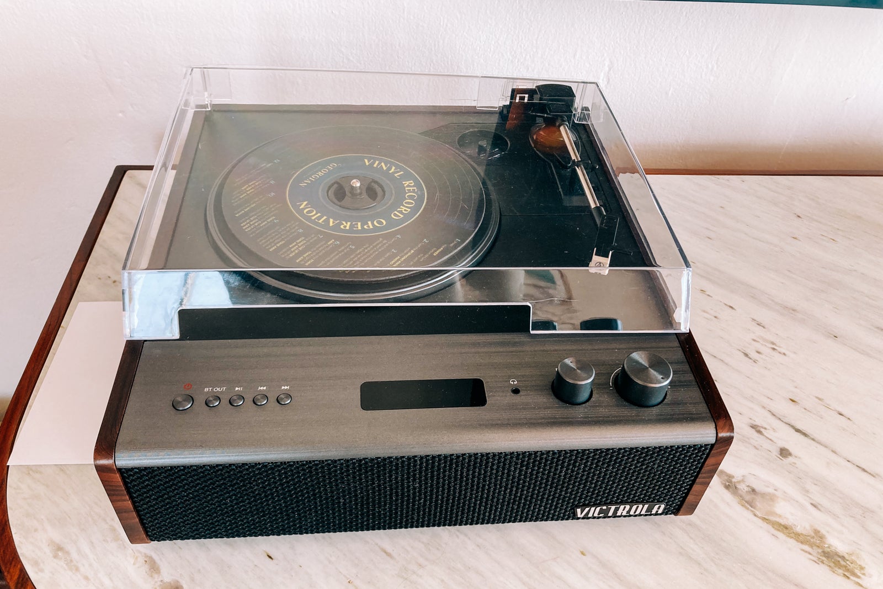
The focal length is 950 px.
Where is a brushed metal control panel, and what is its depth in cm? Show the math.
Position in the image: (389, 430)
Opposite edges: (129, 403), (698, 394)
Apparent size = √((698 - 129)² + (403 - 394)²) = 569 px
Actual size ≈ 34.5 cm
Depth = focal length · actual size / apparent size = 950 · 34.5 / 569 = 57.6 cm
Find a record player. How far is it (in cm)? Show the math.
Position in the image: (400, 314)
Opposite edges: (126, 306), (687, 323)
Apparent size = √((687 - 126)² + (323 - 306)²) = 561 px
Actual size ≈ 35.8 cm
Depth = focal length · actual size / apparent size = 950 · 35.8 / 561 = 60.6 cm
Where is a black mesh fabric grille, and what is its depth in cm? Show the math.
Position in the image: (403, 489)
Opposite edges: (133, 503), (694, 476)
Apparent size = √((694 - 133)² + (503 - 476)²) = 562 px
Actual size ≈ 34.8 cm
Depth = focal length · actual size / apparent size = 950 · 34.8 / 562 = 58.8 cm
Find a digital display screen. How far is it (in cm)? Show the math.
Position in the image: (423, 394)
Opposite edges: (361, 396), (484, 392)
Apparent size = √((484 - 361)² + (396 - 392)²) = 123 px
Actual size ≈ 7.6 cm
Depth = focal length · actual size / apparent size = 950 · 7.6 / 123 = 58.7 cm
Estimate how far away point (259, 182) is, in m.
0.673
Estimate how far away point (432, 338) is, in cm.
60.9
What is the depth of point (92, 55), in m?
0.849
